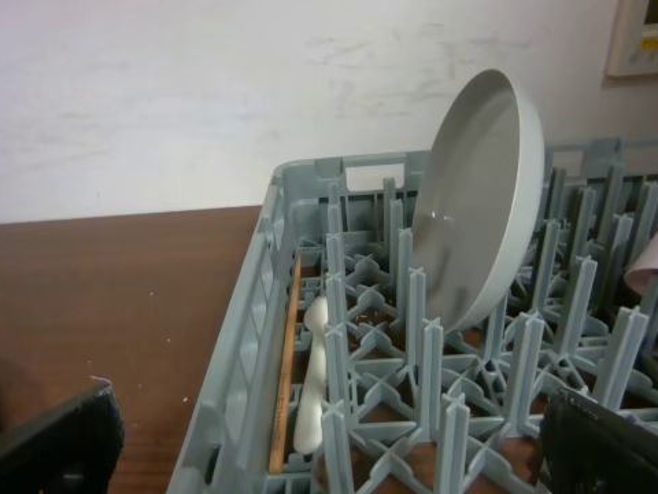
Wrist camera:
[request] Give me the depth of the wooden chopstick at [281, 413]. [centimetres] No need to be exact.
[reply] 28 centimetres.
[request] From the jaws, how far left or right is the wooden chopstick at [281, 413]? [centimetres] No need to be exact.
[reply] Left by 3 centimetres.
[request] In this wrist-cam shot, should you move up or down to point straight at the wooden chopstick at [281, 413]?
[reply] Down.
